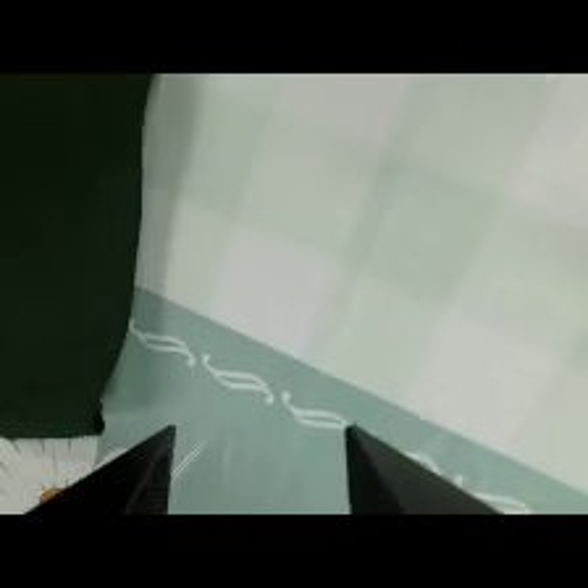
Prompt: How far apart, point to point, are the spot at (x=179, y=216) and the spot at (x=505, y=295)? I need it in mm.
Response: Best guess: 116 millimeters.

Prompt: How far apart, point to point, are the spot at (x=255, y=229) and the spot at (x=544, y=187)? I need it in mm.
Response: Best guess: 93 millimeters.

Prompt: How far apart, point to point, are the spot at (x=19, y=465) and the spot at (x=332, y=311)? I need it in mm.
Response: Best guess: 183 millimeters.

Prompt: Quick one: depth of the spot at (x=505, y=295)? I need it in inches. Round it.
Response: Close to 8 inches.

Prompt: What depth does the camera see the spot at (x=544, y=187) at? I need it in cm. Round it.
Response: Maybe 18 centimeters.

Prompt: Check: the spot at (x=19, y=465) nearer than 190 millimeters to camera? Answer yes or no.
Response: No

